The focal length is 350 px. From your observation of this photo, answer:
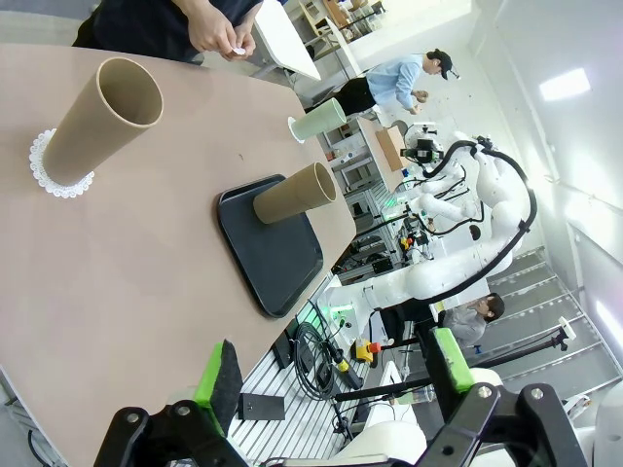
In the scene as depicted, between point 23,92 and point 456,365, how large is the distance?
52.0 cm

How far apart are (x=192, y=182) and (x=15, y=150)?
1.037 ft

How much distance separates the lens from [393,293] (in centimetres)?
112.2

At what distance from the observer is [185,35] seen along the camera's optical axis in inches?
26.15

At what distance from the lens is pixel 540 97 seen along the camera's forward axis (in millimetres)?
3215

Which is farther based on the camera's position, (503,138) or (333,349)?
(503,138)

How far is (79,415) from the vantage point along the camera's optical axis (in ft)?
0.917

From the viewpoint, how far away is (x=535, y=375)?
9.650ft

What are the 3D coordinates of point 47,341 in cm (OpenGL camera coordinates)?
(-27.3, -10.8, -28.2)

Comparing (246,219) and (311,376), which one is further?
(311,376)

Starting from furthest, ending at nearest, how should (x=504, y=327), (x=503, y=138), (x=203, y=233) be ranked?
(x=503, y=138) > (x=504, y=327) > (x=203, y=233)

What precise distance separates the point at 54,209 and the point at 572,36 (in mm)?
3612

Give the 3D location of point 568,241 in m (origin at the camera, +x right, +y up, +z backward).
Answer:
(3.304, -0.064, -3.684)

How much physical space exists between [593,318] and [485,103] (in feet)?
10.482

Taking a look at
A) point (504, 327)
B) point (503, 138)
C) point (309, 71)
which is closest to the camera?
point (309, 71)

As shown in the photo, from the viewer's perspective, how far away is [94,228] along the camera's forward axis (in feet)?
1.258

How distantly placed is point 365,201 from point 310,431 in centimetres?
212.3

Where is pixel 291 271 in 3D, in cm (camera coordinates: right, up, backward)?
(-4.2, -7.8, -77.6)

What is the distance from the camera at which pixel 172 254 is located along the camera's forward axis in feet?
1.613

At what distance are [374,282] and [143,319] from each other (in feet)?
2.852

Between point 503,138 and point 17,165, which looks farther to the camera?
point 503,138

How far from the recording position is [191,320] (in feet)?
1.569

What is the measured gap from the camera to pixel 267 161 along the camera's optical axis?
0.852m
